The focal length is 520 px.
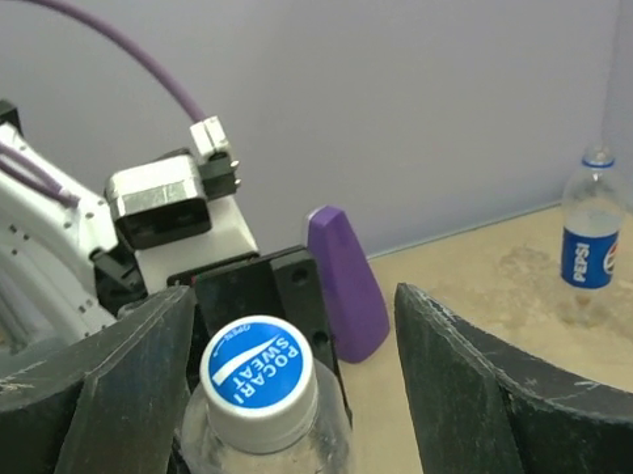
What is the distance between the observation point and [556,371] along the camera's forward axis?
0.089 m

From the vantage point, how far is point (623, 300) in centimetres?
67.9

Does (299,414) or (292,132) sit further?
(292,132)

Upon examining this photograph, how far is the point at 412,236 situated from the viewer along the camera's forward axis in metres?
0.918

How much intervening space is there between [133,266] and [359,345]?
0.365m

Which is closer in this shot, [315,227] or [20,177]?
[20,177]

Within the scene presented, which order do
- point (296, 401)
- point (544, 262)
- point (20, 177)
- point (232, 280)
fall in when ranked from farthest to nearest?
point (544, 262) → point (20, 177) → point (232, 280) → point (296, 401)

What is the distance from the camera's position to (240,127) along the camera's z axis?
2.474 feet

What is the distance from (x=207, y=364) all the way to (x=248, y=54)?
0.642 meters

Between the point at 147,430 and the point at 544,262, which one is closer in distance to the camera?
the point at 147,430

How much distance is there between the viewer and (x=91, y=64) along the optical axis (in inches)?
26.23

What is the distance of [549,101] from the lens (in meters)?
0.841

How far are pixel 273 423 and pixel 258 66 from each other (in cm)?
65.7

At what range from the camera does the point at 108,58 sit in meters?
0.667

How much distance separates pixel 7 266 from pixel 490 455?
539 millimetres

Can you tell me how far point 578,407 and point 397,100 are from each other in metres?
0.760

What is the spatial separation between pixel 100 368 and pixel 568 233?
0.613 meters

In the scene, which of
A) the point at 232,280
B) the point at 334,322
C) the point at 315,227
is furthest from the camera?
the point at 334,322

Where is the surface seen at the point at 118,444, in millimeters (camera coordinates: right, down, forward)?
(-34, 36, 87)

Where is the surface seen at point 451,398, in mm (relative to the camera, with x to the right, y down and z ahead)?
(24, 29, 95)

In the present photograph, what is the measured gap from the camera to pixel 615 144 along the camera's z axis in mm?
872

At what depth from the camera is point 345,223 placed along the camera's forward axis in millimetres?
618

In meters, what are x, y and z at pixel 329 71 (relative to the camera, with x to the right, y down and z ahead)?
(0.018, -0.238, 0.739)
